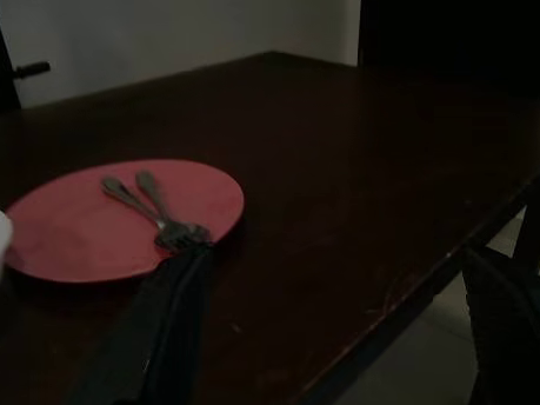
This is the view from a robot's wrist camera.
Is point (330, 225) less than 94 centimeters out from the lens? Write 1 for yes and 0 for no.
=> 1
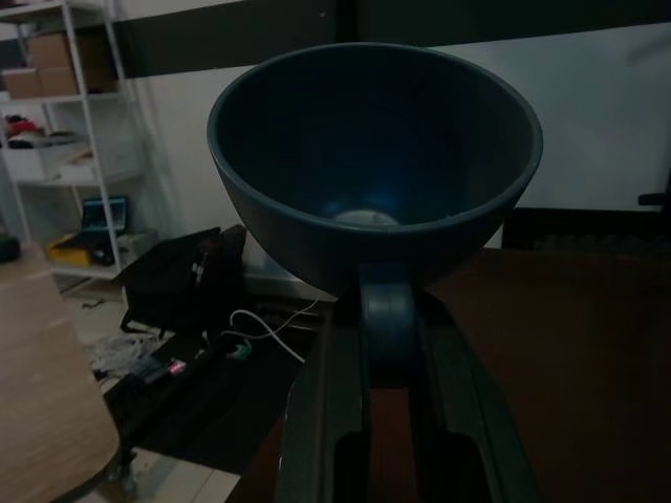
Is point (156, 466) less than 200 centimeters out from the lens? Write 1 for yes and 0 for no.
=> 1
